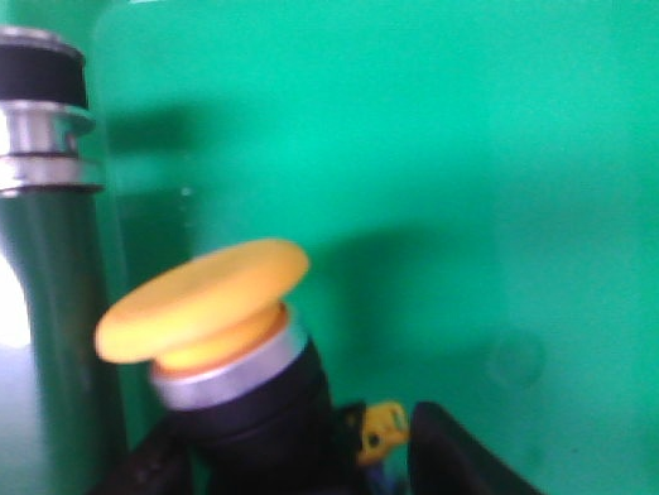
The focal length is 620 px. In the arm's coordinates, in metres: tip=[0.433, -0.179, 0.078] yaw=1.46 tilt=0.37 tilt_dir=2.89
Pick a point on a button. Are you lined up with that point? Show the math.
Button: pixel (222, 342)
Going straight down, the gripper lands at: (309, 459)
Error right in the picture ≈ -0.014 m
Error up in the picture ≈ 0.024 m
Picture right, in the arm's axes = (cos(yaw), sin(yaw)) = (cos(1.46), sin(1.46)) = (0.111, 0.994)
Picture up, in the arm's axes = (-sin(yaw), cos(yaw)) = (-0.994, 0.111)
Move = error right × picture right + error up × picture up = -0.014 × (0.111, 0.994) + 0.024 × (-0.994, 0.111) = (-0.025, -0.011) m
Goal = tip + move = (0.433, -0.179) + (-0.025, -0.011) = (0.408, -0.190) m
Distance to move = √((-0.025)² + (-0.011)²) = 0.027 m
Lined up (within 0.02 m)? 0.027 ≥ 0.02, so no
